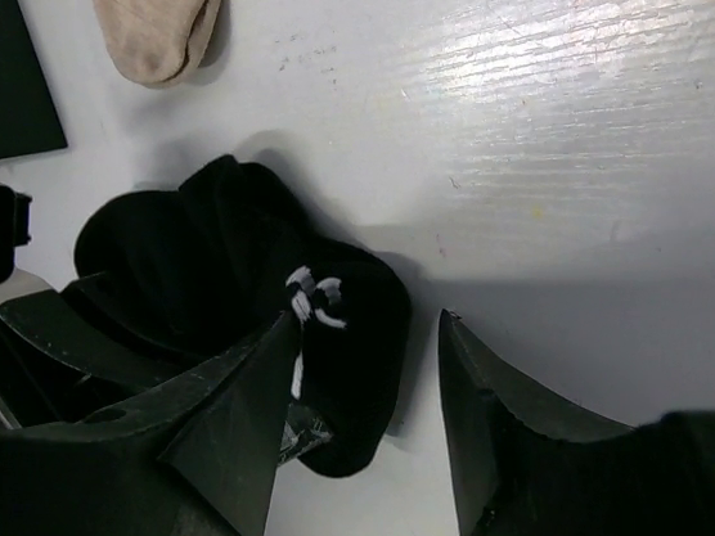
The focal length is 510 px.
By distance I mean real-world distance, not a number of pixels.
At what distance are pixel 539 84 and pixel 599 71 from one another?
1.3 centimetres

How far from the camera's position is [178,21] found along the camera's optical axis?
0.175m

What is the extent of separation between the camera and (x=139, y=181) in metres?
0.270

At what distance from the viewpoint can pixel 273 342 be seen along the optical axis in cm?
12.2

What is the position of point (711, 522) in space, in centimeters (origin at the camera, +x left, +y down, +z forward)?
(-2.1, 1.5, 2.9)

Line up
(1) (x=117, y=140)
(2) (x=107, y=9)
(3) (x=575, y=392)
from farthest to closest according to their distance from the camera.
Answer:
(1) (x=117, y=140), (2) (x=107, y=9), (3) (x=575, y=392)

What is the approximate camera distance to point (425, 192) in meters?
0.140

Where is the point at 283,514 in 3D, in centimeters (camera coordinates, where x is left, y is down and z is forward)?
(4.2, 14.2, 29.3)

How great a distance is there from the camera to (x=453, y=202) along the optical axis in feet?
0.443

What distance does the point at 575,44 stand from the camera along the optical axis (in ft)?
0.327

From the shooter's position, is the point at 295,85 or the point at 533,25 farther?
the point at 295,85

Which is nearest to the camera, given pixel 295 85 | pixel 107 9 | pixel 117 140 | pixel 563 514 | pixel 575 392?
pixel 563 514

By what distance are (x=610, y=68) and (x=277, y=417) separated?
0.353ft

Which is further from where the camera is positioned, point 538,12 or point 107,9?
point 107,9

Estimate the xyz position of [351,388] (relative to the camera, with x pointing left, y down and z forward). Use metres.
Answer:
(0.002, 0.038, 0.158)

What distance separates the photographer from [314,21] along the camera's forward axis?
147 millimetres

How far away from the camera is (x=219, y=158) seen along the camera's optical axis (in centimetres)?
17.8

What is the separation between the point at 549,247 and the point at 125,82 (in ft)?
0.709

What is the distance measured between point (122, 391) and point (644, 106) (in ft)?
0.596

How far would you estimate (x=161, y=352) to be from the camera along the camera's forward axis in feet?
0.637

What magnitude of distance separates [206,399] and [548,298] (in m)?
0.084

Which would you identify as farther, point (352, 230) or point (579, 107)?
point (352, 230)

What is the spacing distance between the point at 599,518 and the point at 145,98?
0.803 ft
